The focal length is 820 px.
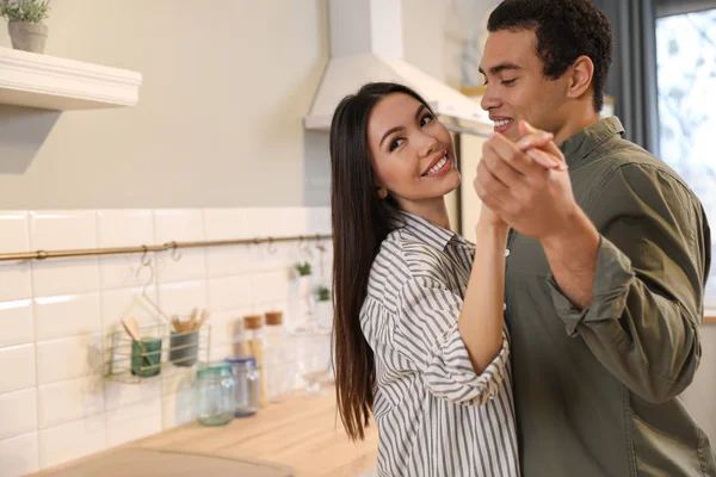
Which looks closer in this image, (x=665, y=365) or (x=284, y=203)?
(x=665, y=365)

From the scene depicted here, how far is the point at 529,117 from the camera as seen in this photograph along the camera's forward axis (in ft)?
4.06

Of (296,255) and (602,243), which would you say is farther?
(296,255)

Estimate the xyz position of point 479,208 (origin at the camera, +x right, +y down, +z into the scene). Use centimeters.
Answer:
(54, -14, 366)

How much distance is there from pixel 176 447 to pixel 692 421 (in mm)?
1354

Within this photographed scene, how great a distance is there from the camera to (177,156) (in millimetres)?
2320

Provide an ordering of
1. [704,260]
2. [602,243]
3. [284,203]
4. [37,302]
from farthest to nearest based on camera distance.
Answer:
[284,203], [37,302], [704,260], [602,243]

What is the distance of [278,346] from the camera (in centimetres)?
262

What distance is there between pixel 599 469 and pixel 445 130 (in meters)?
0.56

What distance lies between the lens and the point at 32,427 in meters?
1.90

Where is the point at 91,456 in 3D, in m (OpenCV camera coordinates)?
(-0.66, 0.54, 2.03)

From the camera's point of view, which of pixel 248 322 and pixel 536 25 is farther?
pixel 248 322

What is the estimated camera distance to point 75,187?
6.63 ft

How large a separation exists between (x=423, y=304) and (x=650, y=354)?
0.96 feet

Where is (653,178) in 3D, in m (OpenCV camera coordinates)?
(0.37, -0.07, 1.01)

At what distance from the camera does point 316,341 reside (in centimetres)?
284

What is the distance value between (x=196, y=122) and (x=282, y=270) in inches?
22.7

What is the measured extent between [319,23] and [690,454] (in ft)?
7.35

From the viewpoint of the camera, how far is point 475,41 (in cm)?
404

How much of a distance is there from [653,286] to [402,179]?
454 mm

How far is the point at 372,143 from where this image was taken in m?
1.30

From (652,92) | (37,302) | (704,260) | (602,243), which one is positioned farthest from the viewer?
(652,92)

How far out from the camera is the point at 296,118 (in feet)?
9.16
